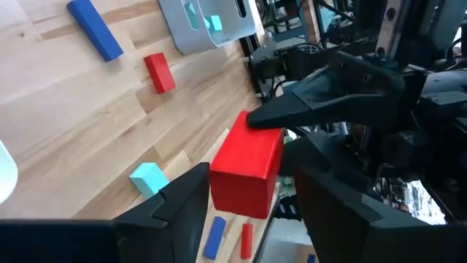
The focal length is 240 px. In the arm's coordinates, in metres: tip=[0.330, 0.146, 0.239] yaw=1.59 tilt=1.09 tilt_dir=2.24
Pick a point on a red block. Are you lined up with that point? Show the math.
Red block: pixel (245, 164)
Where the gripper would land if lowered vertically: (245, 175)
Offset right in the image: about 0.005 m
Offset up in the image: about 0.006 m
Image right, in the arm's axes = (cos(yaw), sin(yaw)) = (cos(1.59), sin(1.59)) = (-0.019, 1.000)
Image up, in the arm's axes = (-sin(yaw), cos(yaw)) = (-1.000, -0.019)
Move = offset right * image right + offset up * image up = 0.005 * (-0.019, 1.000) + 0.006 * (-1.000, -0.019) = (-0.006, 0.005) m
Target = tip + move = (0.330, 0.146) + (-0.006, 0.005) = (0.324, 0.151) m
Length of the move = sqrt((-0.006)^2 + 0.005^2) = 0.008 m
Lined up (within 0.02 m)? 0.008 < 0.02, so yes
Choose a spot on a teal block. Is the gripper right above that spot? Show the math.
Teal block: pixel (148, 178)
Where the gripper would land if lowered vertically: (245, 175)
Offset right in the image: about 0.113 m (measured in the arm's xy plane; from this camera angle, the point appears left of the landing spot)
Offset up in the image: about 0.006 m
Image right, in the arm's axes = (cos(yaw), sin(yaw)) = (cos(1.59), sin(1.59)) = (-0.019, 1.000)
Image up, in the arm's axes = (-sin(yaw), cos(yaw)) = (-1.000, -0.019)
Move = offset right * image right + offset up * image up = 0.113 * (-0.019, 1.000) + 0.006 * (-1.000, -0.019) = (-0.008, 0.113) m
Target = tip + move = (0.330, 0.146) + (-0.008, 0.113) = (0.322, 0.259) m
Length of the move = sqrt((-0.008)^2 + 0.113^2) = 0.113 m
Lined up (within 0.02 m)? 0.113 >= 0.02, so no
